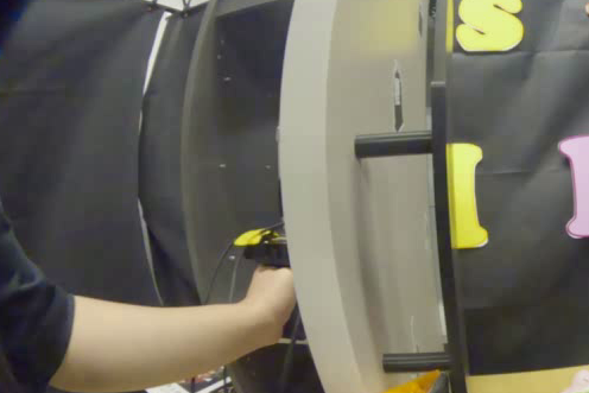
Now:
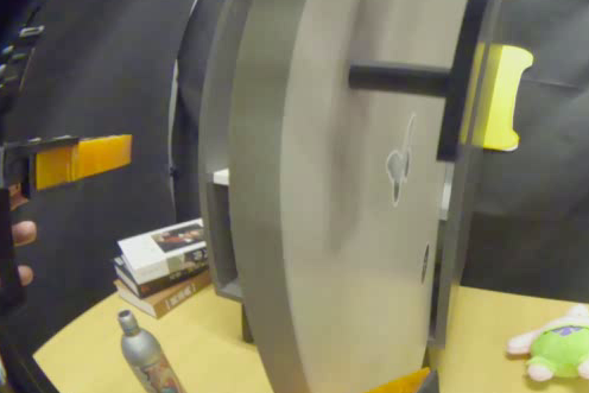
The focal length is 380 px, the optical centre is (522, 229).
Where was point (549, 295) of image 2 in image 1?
[553, 366]
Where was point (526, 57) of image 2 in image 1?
[476, 151]
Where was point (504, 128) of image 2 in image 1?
[471, 226]
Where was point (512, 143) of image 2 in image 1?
[482, 238]
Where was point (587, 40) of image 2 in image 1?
[527, 121]
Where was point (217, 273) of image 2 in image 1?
out of view
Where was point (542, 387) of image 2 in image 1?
out of view
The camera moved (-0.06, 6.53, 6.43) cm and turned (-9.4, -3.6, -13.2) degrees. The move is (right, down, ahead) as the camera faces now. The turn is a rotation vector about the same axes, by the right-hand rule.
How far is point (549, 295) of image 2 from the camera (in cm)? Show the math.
In image 1: (553, 366)
Lens distortion: too large to triangulate
Depth by eye ≈ 94.2 cm
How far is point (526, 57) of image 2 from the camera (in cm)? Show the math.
In image 1: (476, 151)
Lens distortion: too large to triangulate
Depth by eye ≈ 78.0 cm
